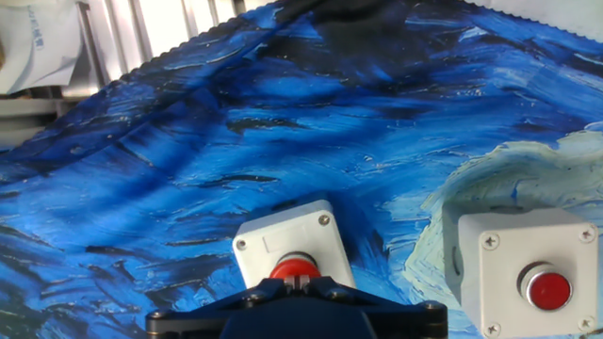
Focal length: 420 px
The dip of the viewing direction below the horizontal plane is 80°.
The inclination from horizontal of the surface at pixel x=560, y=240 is 4°.
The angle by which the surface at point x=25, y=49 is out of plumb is 72°.
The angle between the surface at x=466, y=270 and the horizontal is 89°.
